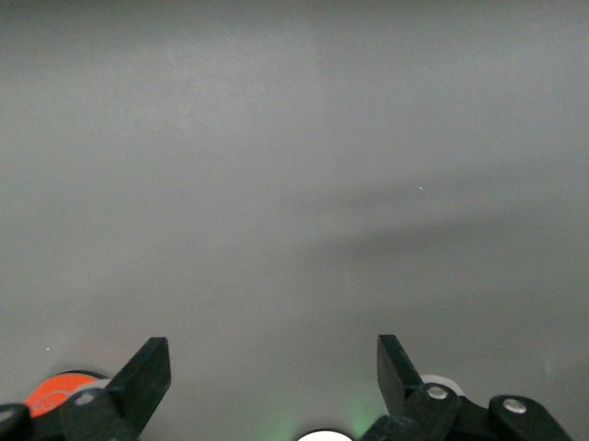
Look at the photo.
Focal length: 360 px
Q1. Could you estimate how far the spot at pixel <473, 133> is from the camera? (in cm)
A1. ~55 centimeters

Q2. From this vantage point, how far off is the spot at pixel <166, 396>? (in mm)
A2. ~687 millimeters

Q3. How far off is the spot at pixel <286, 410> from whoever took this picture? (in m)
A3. ~0.70 meters

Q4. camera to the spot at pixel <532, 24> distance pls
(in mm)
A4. ~512 millimeters

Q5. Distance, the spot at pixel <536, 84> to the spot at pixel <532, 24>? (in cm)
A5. ~8 centimeters

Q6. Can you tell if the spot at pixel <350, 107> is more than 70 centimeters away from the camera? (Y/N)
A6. N

